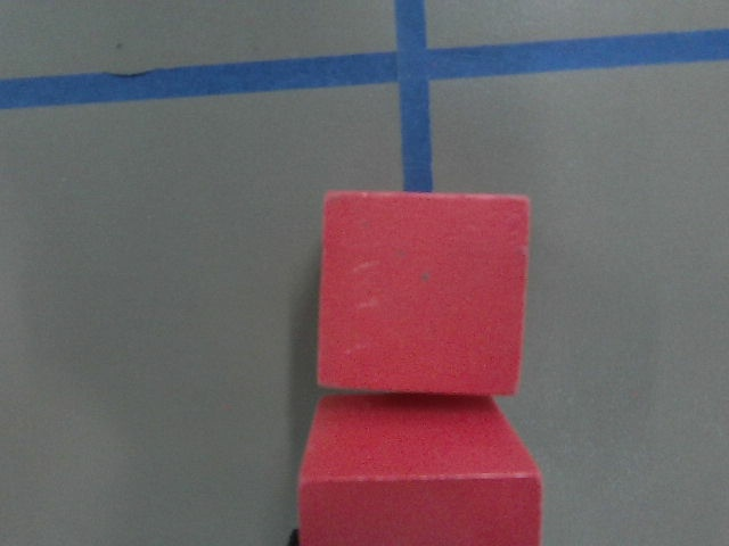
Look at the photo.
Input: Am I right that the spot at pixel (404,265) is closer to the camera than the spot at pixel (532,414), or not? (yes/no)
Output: yes
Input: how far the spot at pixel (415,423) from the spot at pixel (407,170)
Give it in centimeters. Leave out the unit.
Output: 8.5
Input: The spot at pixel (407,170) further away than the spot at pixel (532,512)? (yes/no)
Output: yes
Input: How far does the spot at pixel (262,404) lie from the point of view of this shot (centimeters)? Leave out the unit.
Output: 18.5
